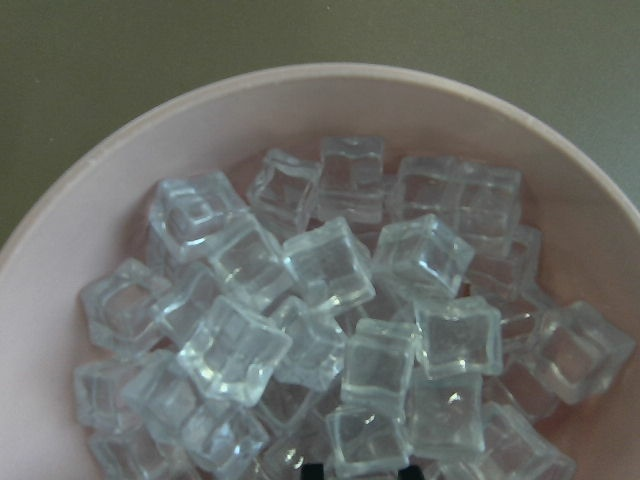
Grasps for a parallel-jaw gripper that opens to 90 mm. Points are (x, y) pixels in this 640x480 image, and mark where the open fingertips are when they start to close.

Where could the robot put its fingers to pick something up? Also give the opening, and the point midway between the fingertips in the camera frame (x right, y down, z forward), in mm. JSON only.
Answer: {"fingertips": [[145, 293], [330, 406]], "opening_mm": 69, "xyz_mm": [-27, 35, 147]}

